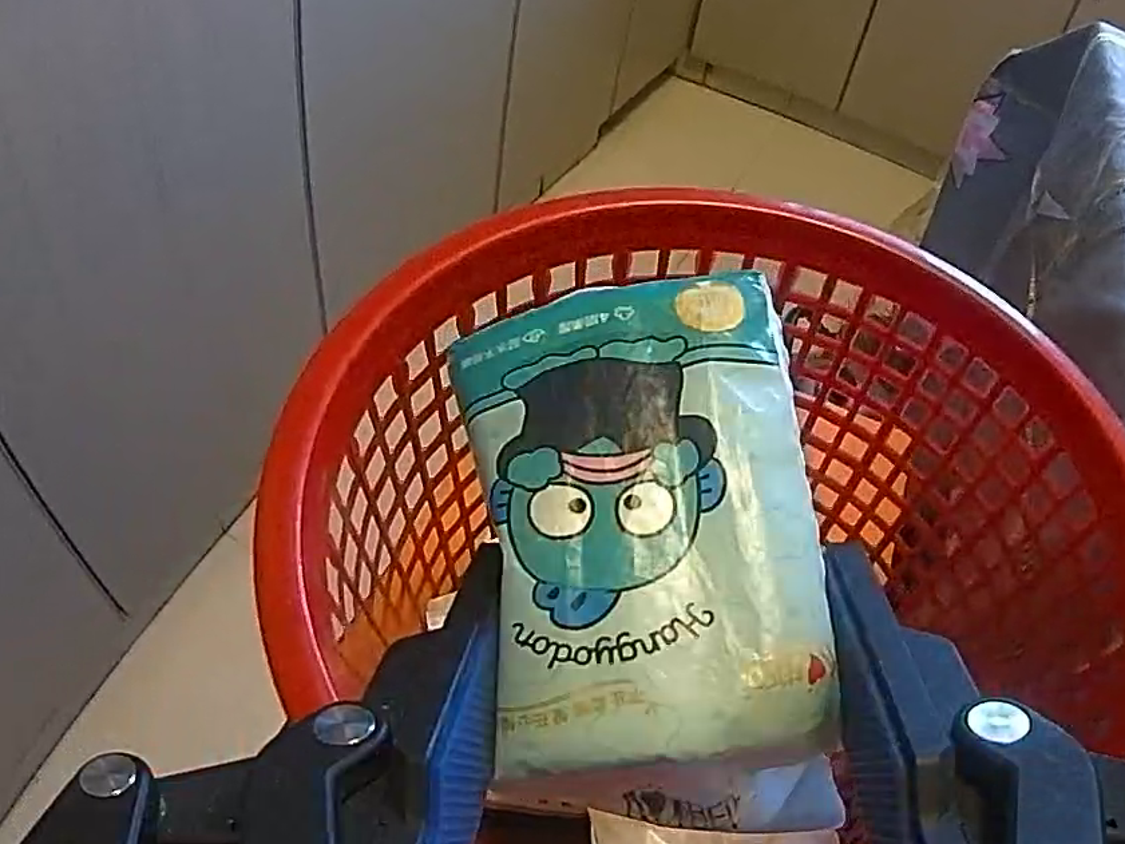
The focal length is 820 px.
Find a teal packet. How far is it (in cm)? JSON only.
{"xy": [665, 636], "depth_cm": 9.4}
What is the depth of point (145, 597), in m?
0.701
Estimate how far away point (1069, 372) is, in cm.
20.4
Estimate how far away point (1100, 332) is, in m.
0.258
